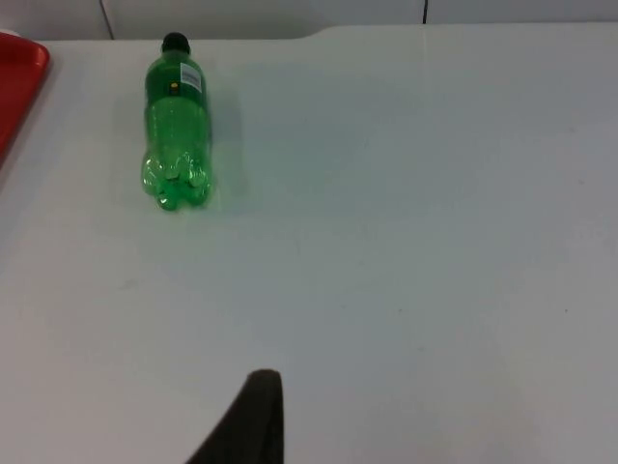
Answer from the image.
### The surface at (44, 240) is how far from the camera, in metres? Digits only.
0.530

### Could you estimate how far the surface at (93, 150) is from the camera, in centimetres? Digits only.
60.7

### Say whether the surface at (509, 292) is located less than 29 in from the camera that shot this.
Yes.

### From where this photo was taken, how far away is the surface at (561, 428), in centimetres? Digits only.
40.3

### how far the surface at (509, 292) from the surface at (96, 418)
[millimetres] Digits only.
328

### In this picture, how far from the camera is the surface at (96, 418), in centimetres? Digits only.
42.0

